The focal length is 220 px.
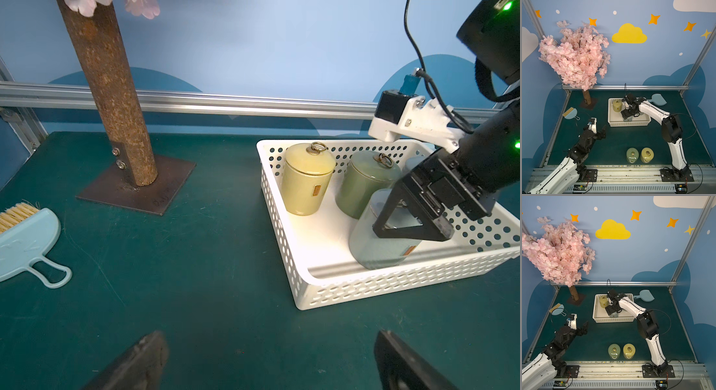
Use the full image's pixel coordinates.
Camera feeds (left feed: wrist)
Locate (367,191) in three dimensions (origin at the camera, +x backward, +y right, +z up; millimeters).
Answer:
(-330, 167, 4)

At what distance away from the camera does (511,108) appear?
173 millimetres

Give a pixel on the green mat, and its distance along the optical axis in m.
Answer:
(199, 270), 0.281 m

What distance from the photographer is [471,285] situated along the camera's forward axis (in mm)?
292

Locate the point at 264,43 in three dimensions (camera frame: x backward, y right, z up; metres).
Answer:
(-0.470, 0.010, 0.288)

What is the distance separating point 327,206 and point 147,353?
13.42 inches

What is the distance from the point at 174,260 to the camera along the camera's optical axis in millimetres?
289

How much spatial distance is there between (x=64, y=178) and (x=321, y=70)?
542 millimetres

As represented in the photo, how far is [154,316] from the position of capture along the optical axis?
0.24 m

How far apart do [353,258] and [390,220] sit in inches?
3.44

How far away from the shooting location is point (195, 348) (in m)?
0.22

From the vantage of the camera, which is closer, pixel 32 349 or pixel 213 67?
pixel 32 349

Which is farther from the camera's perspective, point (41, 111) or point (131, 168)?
point (41, 111)

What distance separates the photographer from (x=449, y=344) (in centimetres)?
23.5

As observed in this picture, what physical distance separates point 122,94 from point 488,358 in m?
0.53

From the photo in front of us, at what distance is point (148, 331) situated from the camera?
0.749ft

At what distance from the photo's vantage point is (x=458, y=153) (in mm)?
197

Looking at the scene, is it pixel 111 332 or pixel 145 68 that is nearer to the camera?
pixel 111 332
